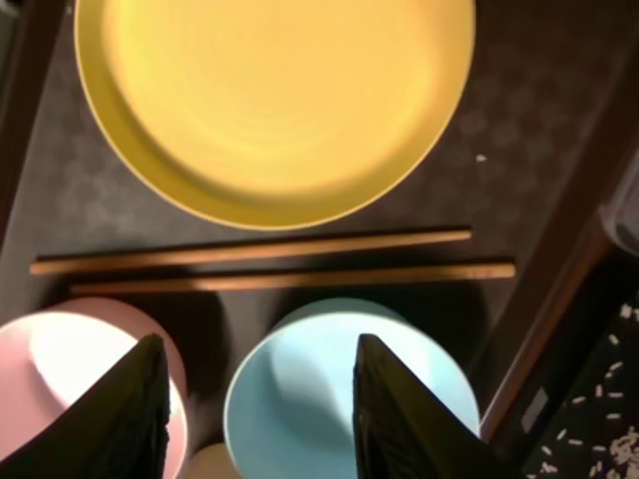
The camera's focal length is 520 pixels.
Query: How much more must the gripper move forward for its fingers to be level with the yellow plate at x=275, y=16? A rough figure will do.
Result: 8in.
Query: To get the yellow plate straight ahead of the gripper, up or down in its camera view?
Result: Up.
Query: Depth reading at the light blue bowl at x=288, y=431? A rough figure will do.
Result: 12in.
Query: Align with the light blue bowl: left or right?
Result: Right.
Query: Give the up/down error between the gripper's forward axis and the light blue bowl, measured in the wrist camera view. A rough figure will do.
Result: 7in down.
